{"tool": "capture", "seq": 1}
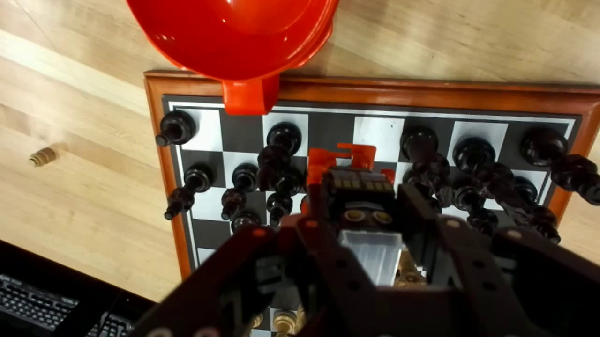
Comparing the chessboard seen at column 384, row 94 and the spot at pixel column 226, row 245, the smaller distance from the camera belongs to the spot at pixel column 226, row 245.
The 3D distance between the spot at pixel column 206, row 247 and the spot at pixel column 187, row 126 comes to 5.7 inches.
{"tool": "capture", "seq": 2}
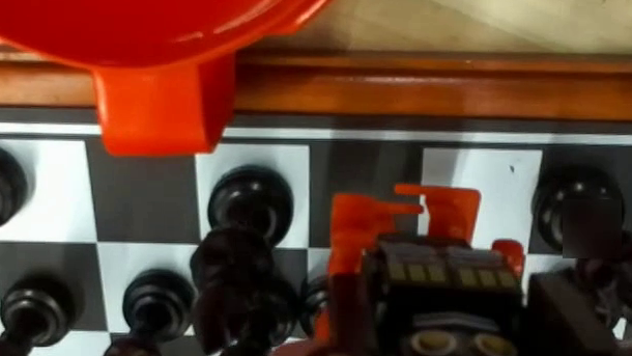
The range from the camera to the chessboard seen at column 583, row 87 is 10.0 inches.
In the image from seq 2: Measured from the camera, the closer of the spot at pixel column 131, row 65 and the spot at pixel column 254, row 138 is the spot at pixel column 131, row 65.
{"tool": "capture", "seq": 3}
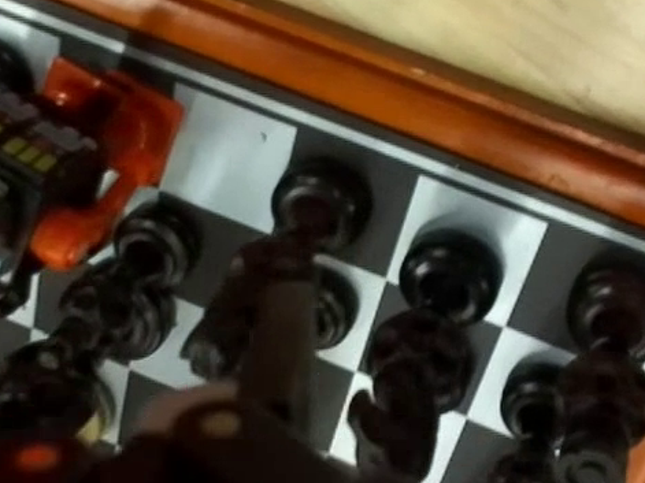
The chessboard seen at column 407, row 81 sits 11.2 inches from the camera.
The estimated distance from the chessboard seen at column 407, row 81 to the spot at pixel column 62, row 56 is 4.3 inches.
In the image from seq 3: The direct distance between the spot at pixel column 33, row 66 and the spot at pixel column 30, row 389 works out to 4.0 inches.
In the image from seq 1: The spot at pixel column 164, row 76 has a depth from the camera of 12.0 inches.
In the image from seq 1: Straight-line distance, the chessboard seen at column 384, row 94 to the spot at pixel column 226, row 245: 8.2 inches.
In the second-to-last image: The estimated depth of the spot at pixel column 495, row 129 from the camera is 10.1 inches.
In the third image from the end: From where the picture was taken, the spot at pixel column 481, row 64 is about 10.7 inches away.
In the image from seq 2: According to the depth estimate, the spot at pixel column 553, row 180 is 10.2 inches from the camera.
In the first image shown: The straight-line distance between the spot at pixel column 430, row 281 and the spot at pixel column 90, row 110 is 13.9 inches.
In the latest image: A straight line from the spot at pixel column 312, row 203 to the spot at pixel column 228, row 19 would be 2.3 inches long.
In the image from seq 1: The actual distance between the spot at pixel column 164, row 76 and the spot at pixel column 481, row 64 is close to 10.4 inches.
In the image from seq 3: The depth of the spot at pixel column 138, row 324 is 13.3 inches.
